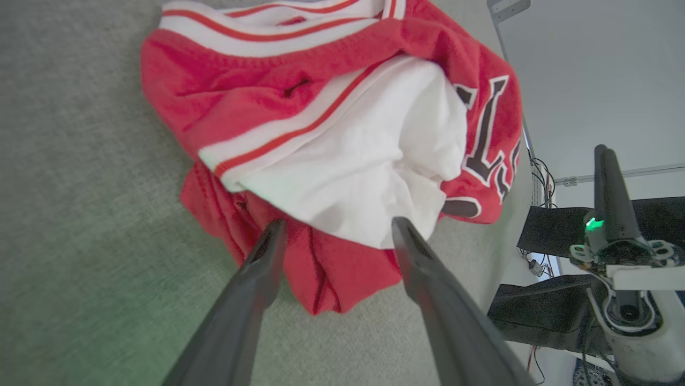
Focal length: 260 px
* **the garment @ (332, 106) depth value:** 11.6 cm
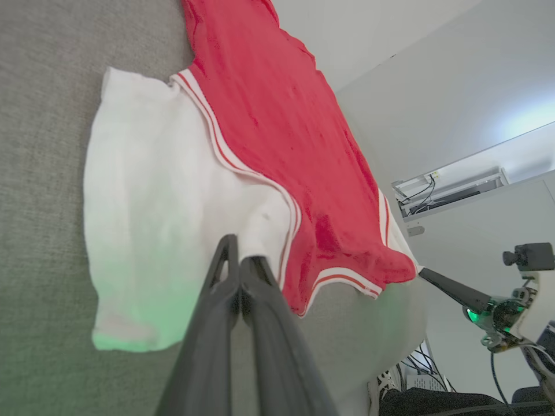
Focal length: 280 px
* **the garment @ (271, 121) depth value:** 23.2 cm
